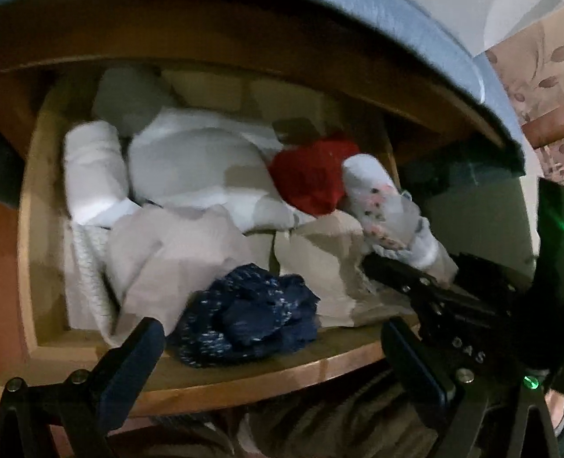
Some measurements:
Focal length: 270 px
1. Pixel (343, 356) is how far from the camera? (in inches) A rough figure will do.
7
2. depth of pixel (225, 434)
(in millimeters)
359
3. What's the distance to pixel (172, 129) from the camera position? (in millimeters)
227
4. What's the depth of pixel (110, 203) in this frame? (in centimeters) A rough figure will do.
18
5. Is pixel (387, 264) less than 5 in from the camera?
No
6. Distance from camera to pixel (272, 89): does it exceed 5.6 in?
Yes
